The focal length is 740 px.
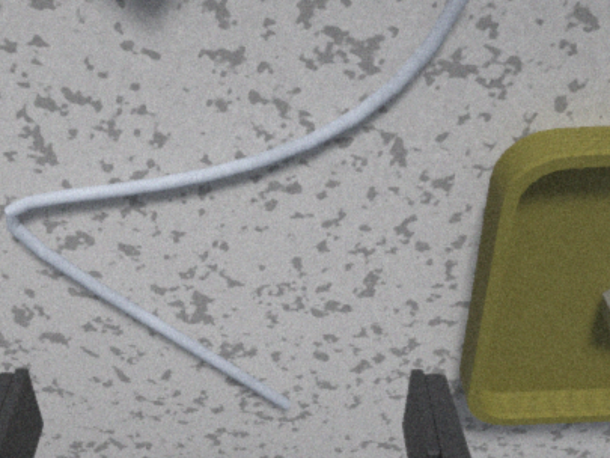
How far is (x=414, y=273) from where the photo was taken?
35.4 cm

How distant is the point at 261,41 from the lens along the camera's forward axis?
0.270 m

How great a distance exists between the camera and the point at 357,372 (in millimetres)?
402

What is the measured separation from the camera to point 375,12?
0.265 m

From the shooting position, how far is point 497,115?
29.8 cm

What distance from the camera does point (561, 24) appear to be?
27.2 centimetres

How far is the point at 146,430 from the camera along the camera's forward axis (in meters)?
0.428

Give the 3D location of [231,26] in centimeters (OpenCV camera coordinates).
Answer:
(-2.7, -7.4, 26.5)

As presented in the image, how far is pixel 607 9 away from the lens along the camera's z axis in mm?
269

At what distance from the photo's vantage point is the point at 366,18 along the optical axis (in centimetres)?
26.6
